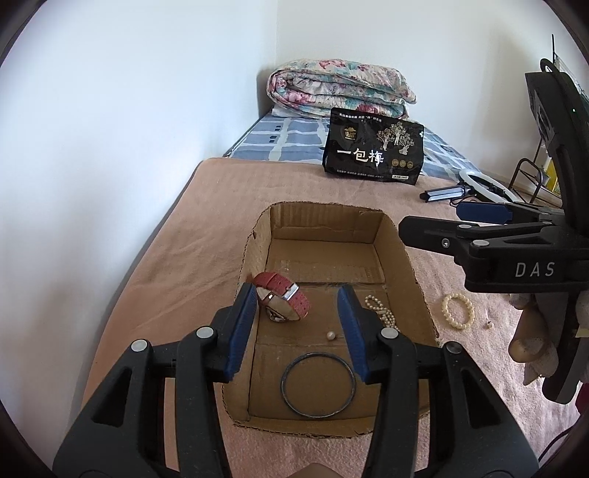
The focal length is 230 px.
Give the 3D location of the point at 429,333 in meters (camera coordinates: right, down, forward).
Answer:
(0.121, 0.092, 0.165)

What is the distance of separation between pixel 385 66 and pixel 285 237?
1.502 m

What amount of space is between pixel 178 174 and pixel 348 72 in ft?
2.892

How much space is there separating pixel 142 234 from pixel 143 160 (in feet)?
0.397

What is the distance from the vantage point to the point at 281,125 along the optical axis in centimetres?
89.9

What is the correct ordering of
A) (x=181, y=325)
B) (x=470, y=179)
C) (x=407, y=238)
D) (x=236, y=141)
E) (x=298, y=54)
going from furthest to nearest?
(x=298, y=54)
(x=236, y=141)
(x=470, y=179)
(x=181, y=325)
(x=407, y=238)

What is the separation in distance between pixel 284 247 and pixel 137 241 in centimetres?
23.9

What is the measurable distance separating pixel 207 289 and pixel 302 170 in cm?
34.3

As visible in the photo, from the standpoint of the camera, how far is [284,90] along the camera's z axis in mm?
906

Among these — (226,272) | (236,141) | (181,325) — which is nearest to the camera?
(181,325)

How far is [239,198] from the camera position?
1.350ft

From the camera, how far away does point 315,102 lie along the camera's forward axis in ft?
3.081

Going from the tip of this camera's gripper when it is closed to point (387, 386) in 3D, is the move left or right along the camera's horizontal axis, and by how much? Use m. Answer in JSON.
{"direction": "right", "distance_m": 0.027}

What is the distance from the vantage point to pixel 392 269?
260 millimetres

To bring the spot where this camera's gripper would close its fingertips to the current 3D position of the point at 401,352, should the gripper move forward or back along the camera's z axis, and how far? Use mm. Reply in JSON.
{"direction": "back", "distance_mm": 68}

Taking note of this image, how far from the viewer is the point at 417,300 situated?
7.75 inches

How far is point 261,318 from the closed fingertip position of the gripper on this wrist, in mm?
124

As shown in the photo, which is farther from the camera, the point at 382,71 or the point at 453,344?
the point at 382,71

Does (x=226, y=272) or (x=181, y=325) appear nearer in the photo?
(x=181, y=325)

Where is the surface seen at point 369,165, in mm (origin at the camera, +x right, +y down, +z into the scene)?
(162, -146, 467)

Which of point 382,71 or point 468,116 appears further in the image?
point 468,116

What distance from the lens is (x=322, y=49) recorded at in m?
1.104

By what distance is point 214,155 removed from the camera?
1.891 feet

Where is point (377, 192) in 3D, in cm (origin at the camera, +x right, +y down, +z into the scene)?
(17.5, -8.4, 45.5)

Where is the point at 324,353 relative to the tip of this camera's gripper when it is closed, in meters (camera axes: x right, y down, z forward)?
(0.029, 0.087, 0.071)

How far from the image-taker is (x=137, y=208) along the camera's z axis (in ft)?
0.976

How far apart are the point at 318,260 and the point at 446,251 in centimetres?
20.8
